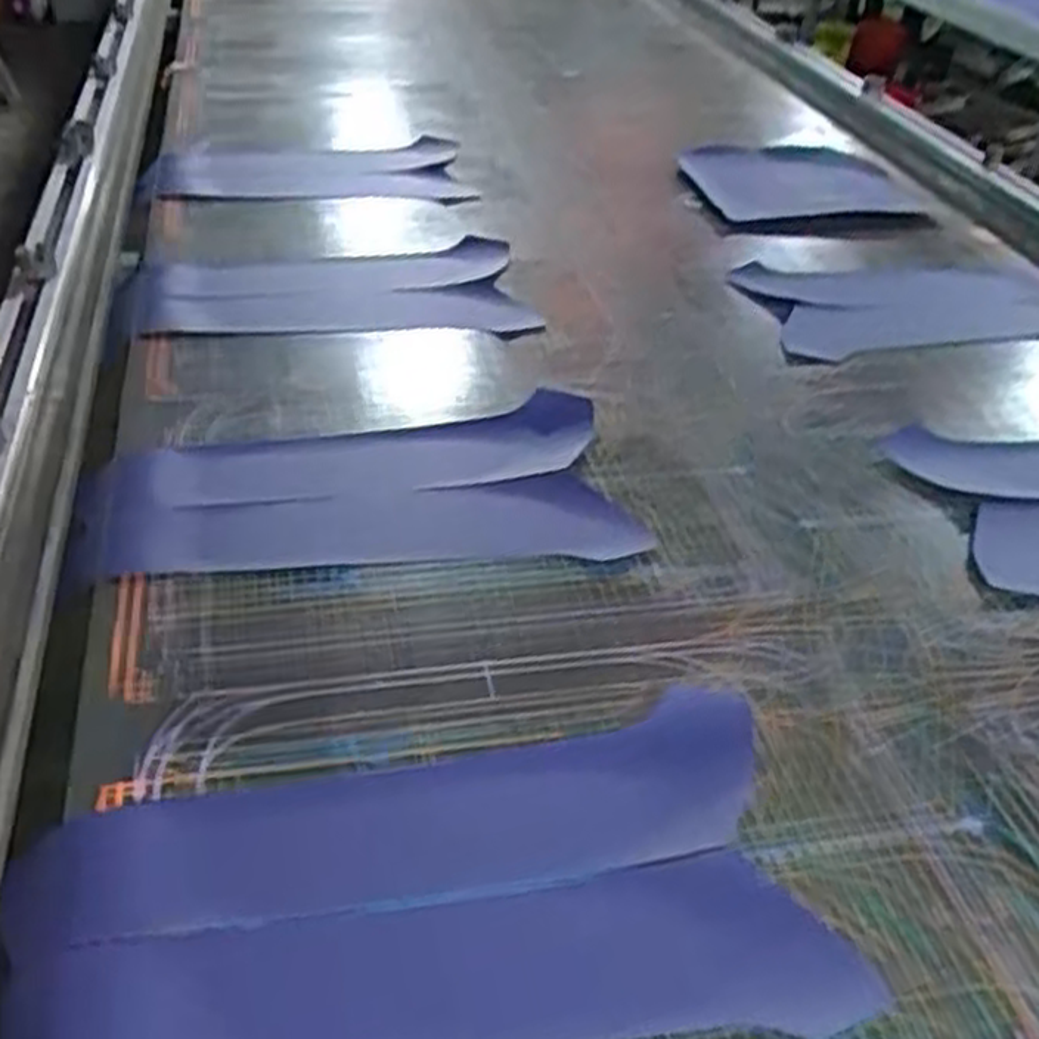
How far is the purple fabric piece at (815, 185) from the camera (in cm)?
163.9
